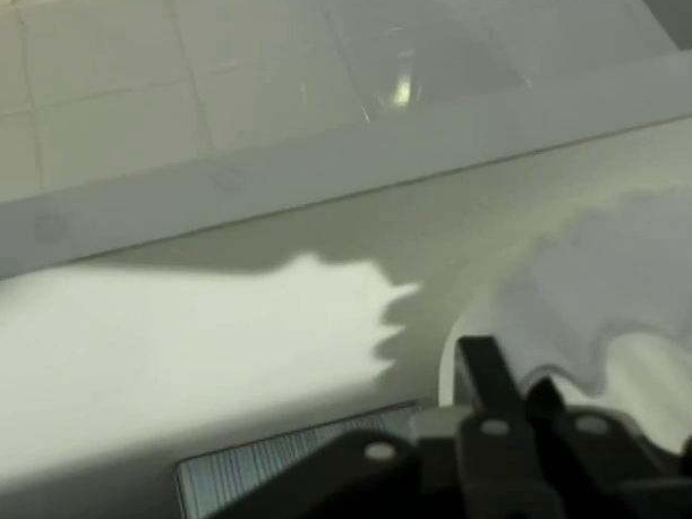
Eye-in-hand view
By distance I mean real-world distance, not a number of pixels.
Straight-line distance, point [434, 362] to point [184, 493]? A rough figure will do.
3 in

How far from the camera would you say point [67, 258] is? A rough figure will do.
6 in

What's the depth of point [685, 135] in this frame? A rough figure will do.
8 in

